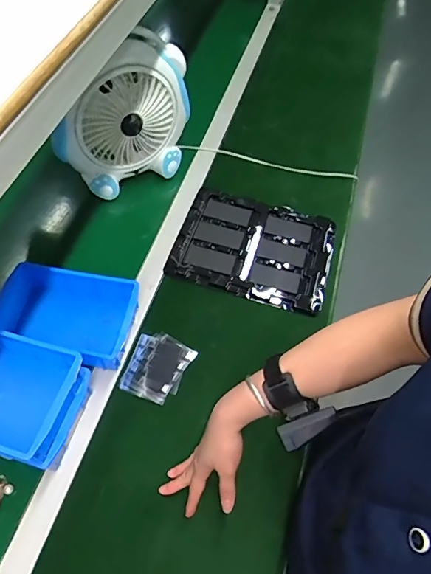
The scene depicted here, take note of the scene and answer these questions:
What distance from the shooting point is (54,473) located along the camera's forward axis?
0.596 m

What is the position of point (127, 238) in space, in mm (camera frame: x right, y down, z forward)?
(-209, -114, 1033)

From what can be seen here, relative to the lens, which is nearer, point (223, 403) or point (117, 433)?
point (223, 403)

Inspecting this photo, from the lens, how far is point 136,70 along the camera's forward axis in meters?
0.754

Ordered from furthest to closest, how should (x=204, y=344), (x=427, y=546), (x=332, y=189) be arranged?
1. (x=332, y=189)
2. (x=204, y=344)
3. (x=427, y=546)

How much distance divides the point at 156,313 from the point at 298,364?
32.8 cm

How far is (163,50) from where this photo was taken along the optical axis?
78.5 centimetres

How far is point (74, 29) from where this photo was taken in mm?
383

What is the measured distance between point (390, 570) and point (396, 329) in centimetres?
24.3

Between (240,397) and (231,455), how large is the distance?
0.071 m

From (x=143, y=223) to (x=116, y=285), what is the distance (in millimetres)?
358

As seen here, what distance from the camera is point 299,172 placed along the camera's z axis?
1012 mm

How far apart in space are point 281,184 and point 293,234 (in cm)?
23.4

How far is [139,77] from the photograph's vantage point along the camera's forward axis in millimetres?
765

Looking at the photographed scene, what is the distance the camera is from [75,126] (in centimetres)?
75.3

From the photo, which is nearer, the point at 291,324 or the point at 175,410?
the point at 175,410

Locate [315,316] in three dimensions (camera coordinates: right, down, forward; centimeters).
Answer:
(17.4, 5.2, 76.0)

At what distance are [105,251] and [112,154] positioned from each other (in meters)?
0.253

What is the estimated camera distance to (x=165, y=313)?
29.24 inches

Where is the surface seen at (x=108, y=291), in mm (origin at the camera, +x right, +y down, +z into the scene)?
(-179, 7, 726)

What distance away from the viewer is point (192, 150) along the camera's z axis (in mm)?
1040

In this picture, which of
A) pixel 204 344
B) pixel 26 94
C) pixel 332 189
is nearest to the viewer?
pixel 26 94
